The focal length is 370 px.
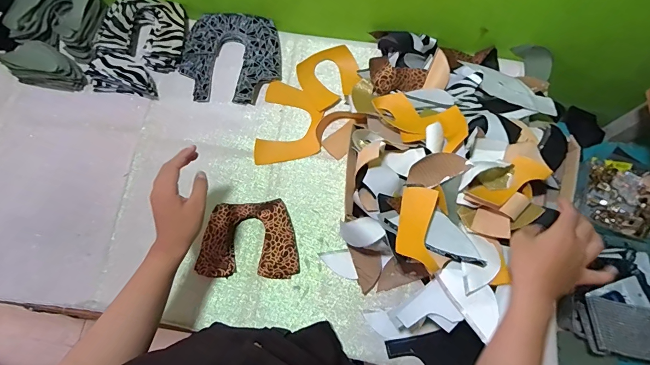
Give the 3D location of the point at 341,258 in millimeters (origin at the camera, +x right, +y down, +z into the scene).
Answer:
(29, 131, 634)

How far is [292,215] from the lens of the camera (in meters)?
0.667

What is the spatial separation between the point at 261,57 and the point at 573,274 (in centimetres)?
62.6

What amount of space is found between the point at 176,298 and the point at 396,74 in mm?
568

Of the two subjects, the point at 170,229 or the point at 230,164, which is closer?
the point at 170,229

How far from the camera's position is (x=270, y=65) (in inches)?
28.59

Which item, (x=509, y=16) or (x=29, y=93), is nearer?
(x=509, y=16)

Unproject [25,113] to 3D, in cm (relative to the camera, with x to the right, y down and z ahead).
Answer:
(-59.8, -13.7, 73.2)

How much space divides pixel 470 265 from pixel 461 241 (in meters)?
0.036

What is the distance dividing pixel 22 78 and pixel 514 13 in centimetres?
94.5

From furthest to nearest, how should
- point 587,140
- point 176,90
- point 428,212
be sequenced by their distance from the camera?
point 587,140
point 176,90
point 428,212

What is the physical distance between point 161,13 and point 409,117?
1.768ft

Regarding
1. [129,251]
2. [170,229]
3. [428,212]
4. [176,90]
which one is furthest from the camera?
[176,90]

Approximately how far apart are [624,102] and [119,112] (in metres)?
1.069

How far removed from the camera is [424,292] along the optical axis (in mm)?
525

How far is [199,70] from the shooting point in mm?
738

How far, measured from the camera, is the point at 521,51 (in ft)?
2.386

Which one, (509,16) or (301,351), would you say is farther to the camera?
(509,16)

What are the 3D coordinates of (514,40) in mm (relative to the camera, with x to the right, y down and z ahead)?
(367, -277, 711)

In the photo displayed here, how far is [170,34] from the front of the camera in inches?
28.76

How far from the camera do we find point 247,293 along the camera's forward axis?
24.53 inches

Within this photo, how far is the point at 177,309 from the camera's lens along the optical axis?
1.999 feet

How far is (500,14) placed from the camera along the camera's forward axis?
65.5cm
